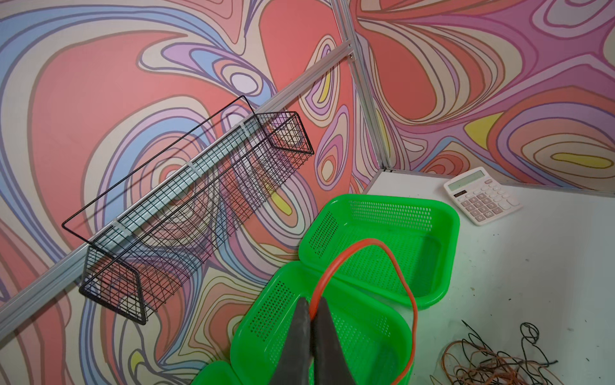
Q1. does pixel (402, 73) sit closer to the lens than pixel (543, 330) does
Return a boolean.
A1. False

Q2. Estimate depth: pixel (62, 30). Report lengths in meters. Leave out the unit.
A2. 0.328

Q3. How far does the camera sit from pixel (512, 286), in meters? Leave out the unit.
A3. 0.440

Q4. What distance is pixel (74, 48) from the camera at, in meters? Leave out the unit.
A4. 0.338

